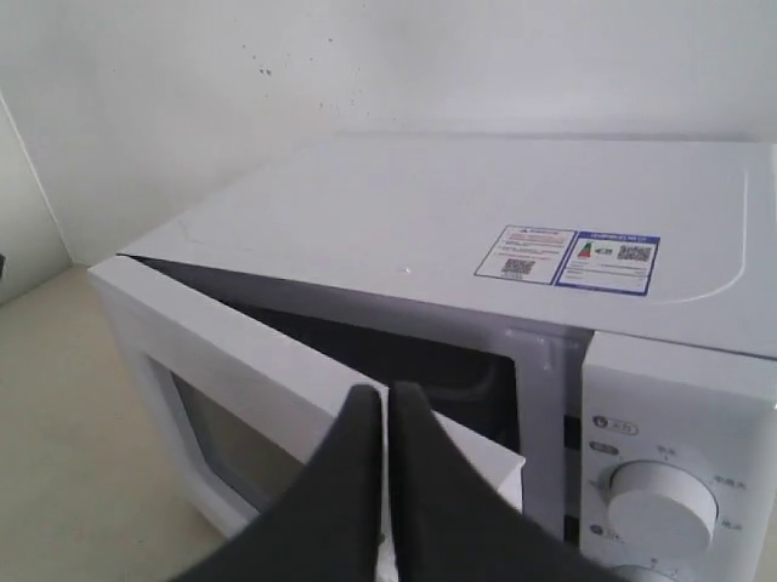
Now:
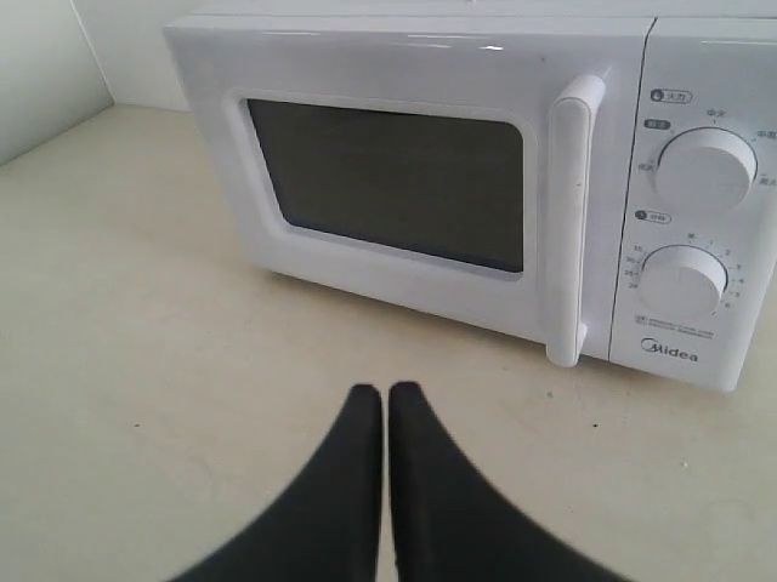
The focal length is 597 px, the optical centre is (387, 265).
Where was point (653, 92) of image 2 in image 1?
[596, 418]
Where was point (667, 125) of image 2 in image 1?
[614, 451]
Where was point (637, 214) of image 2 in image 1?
[593, 528]
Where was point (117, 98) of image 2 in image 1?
[76, 259]
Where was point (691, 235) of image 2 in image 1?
[654, 560]
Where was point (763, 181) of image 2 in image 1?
[725, 523]
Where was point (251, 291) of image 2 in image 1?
[180, 528]
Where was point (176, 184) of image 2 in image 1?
[119, 374]
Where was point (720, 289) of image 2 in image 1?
out of view
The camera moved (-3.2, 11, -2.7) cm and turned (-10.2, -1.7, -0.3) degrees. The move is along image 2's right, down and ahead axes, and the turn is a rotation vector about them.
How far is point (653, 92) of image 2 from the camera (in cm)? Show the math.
In image 1: (596, 418)
Lens distortion: small
Without the rotation = (596, 418) rotated by (10.2, 1.7, 0.3) degrees = (609, 311)
Shift in y = 311 - 92 = 219 px
Pixels from centre = 311 - 265 = 46 px
Depth = (focal length * move down - pixels from centre * move ahead) / shift = (597 * 11 - 46 * (-2.7)) / 219 = (6567 - (-124.2)) / 219 = 6691.2 / 219 = 30.6 cm
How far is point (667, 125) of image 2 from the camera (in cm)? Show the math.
In image 1: (614, 451)
Lens distortion: small
Without the rotation = (614, 451) rotated by (10.2, 1.7, 0.3) degrees = (625, 342)
Shift in y = 342 - 125 = 217 px
Pixels from centre = 342 - 265 = 77 px
Depth = (focal length * move down - pixels from centre * move ahead) / shift = (597 * 11 - 77 * (-2.7)) / 217 = (6567 - (-207.9)) / 217 = 6774.9 / 217 = 31.2 cm
